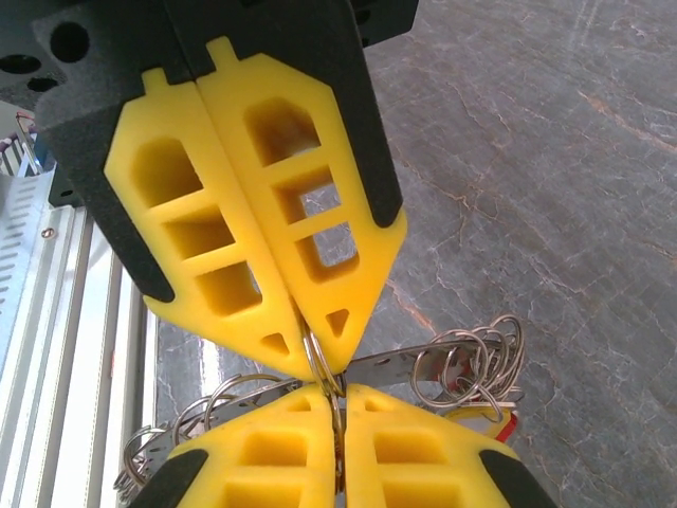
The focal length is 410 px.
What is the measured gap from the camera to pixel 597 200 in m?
0.307

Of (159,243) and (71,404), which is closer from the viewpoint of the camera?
(159,243)

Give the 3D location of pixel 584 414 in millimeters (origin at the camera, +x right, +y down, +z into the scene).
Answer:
(136, 92, 230)

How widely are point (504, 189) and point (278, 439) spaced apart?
29.7cm

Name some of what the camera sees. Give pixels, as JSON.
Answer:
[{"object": "keyring", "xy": [416, 381]}]

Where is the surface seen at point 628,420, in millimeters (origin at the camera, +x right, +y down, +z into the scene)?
(157, 94, 225)

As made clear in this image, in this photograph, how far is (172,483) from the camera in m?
0.056

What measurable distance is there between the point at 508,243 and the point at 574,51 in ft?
0.816

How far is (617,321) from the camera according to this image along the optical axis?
0.256 meters

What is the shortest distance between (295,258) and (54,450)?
0.897ft

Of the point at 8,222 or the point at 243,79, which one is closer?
the point at 243,79

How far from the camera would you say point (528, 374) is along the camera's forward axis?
0.245m

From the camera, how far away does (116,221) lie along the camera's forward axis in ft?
0.232

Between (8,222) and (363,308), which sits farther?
(8,222)

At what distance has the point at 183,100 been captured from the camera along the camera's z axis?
0.065 metres

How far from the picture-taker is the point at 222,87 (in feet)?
0.213

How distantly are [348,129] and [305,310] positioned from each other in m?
0.035

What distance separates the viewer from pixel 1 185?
1.296ft
